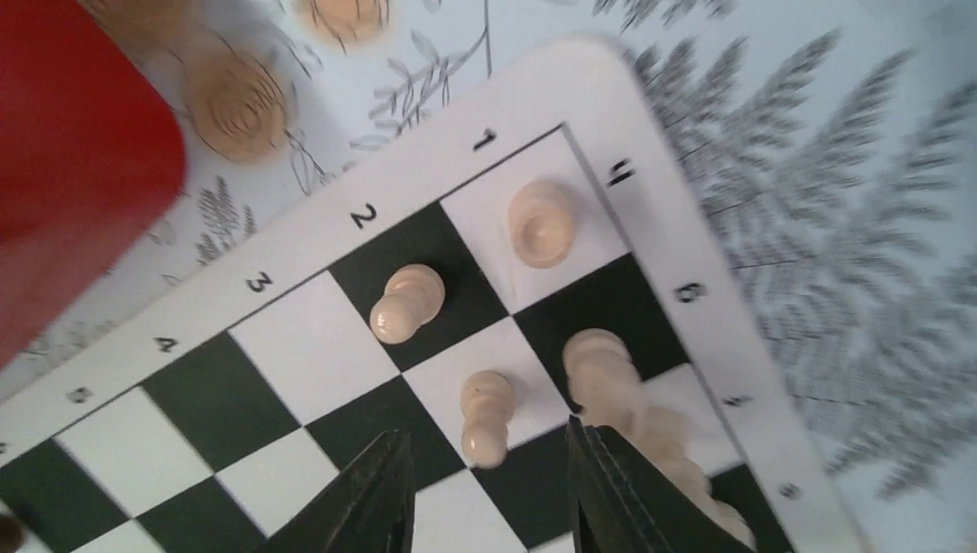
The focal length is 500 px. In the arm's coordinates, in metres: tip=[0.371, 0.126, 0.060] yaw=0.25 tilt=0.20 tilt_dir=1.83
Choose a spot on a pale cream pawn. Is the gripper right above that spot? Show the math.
Pale cream pawn: pixel (408, 305)
Going straight down, the gripper lands at: (503, 359)
Error right in the picture ≈ -0.021 m
Error up in the picture ≈ 0.024 m
Picture right, in the arm's axes = (cos(yaw), sin(yaw)) = (cos(0.25), sin(0.25)) = (0.969, 0.247)
Picture up, in the arm's axes = (-sin(yaw), cos(yaw)) = (-0.247, 0.969)
Move = error right * picture right + error up * picture up = -0.021 * (0.969, 0.247) + 0.024 * (-0.247, 0.969) = (-0.026, 0.018) m
Goal = tip + move = (0.371, 0.126) + (-0.026, 0.018) = (0.345, 0.144) m
Length of the move = sqrt((-0.026)^2 + 0.018^2) = 0.032 m
Lined up (within 0.02 m)? 0.032 >= 0.02, so no
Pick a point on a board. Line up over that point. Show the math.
Board: pixel (174, 442)
Going straight down, the gripper lands at: (503, 359)
Error right in the picture ≈ -0.106 m
Error up in the picture ≈ -0.030 m
Picture right, in the arm's axes = (cos(yaw), sin(yaw)) = (cos(0.25), sin(0.25)) = (0.969, 0.247)
Picture up, in the arm's axes = (-sin(yaw), cos(yaw)) = (-0.247, 0.969)
Move = error right * picture right + error up * picture up = -0.106 * (0.969, 0.247) + (-0.030) * (-0.247, 0.969) = (-0.095, -0.055) m
Goal = tip + move = (0.371, 0.126) + (-0.095, -0.055) = (0.276, 0.071) m
Length of the move = sqrt((-0.095)^2 + (-0.055)^2) = 0.110 m
Lined up to begin with (within 0.02 m)? 0.110 >= 0.02, so no
